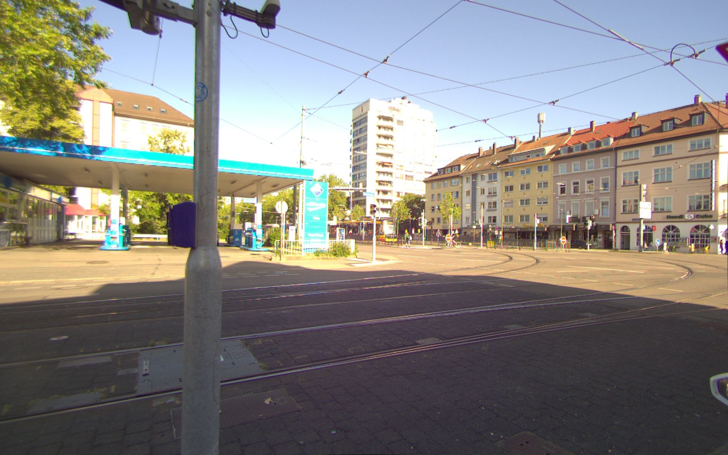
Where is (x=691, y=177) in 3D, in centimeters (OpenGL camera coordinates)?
(4087, 643, -4703)

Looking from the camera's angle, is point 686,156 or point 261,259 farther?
point 686,156

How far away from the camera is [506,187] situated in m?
71.2

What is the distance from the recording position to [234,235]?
31508 millimetres

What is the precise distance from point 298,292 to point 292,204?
26.5 m

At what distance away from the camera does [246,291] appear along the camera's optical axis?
8058 millimetres

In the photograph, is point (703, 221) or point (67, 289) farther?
point (703, 221)

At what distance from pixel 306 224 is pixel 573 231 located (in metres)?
54.4

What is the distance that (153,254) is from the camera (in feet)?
57.8

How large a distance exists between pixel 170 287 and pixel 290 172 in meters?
15.5

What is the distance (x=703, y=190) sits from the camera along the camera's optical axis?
46050 millimetres

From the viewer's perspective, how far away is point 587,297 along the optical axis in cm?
804

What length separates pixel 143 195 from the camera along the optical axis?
136ft

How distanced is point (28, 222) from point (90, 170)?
7923mm

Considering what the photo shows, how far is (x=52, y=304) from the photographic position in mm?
6533

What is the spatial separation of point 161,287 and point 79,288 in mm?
1853

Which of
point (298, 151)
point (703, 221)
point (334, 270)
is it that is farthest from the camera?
point (703, 221)

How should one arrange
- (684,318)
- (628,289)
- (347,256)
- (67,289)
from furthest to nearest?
(347,256), (628,289), (67,289), (684,318)

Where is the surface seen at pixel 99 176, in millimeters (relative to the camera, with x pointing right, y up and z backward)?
(-18852, 3638, -26340)

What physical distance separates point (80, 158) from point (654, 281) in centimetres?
2517

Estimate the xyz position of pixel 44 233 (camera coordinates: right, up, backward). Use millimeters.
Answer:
(-26714, -286, -30987)

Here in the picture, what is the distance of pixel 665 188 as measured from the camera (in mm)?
49369

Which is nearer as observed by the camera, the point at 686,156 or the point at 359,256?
the point at 359,256
